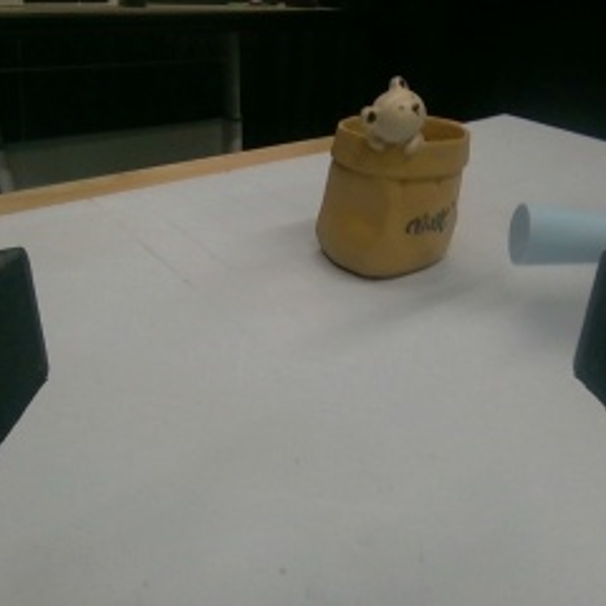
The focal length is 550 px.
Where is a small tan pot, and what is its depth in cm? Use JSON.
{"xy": [387, 208], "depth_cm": 29.3}
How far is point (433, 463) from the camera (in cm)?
20.1
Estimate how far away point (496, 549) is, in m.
0.17
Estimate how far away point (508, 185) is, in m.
0.46
